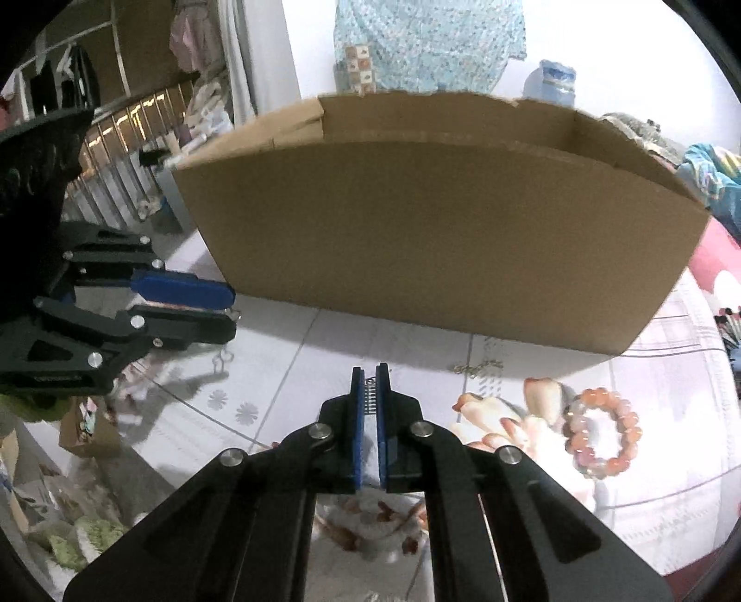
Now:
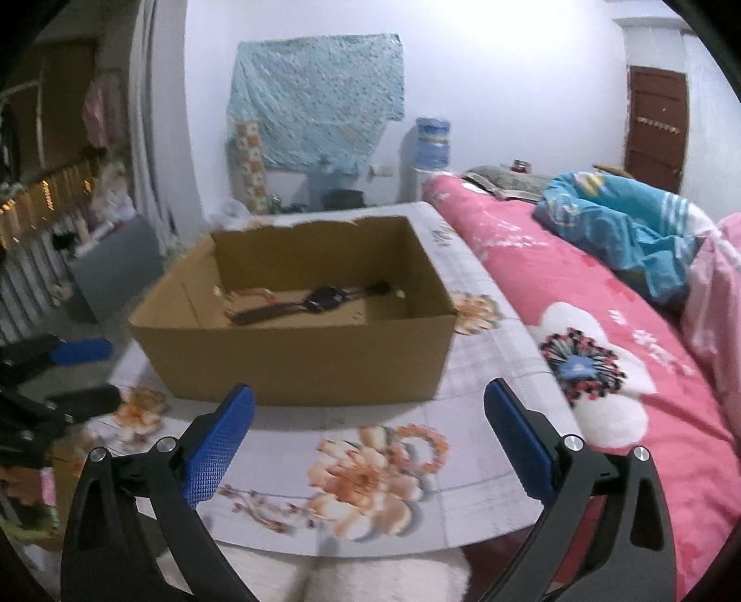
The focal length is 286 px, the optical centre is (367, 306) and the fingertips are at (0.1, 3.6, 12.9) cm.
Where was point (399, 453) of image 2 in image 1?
[580, 435]
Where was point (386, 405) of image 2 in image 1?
[562, 350]
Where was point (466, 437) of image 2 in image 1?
[665, 423]
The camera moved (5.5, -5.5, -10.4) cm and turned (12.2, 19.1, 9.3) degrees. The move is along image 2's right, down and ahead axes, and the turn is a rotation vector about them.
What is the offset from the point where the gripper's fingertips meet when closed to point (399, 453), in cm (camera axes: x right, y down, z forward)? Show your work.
Match in image 1: (580, 435)
Lens distortion: too large to triangulate
Depth by eye ≈ 22.8 cm
Right of the camera ≈ 2.9 cm
Down from the camera ≈ 13.1 cm
From the fingertips = (right, down, depth) - fingertips = (2.9, 13.1, 22.8) - (0.1, 3.6, 12.9) = (2.8, 9.5, 9.9) cm
Is that point where the fingertips would close? no
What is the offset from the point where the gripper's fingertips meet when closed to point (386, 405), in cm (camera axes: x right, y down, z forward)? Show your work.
Match in image 1: (562, 350)
Lens distortion: too large to triangulate
Depth by eye ≈ 27.1 cm
Right of the camera ≈ 1.9 cm
Down from the camera ≈ 9.9 cm
From the fingertips = (right, down, depth) - fingertips = (1.9, 9.9, 27.1) - (0.1, 3.6, 12.9) = (1.8, 6.3, 14.2) cm
Is that point where the fingertips would close? no
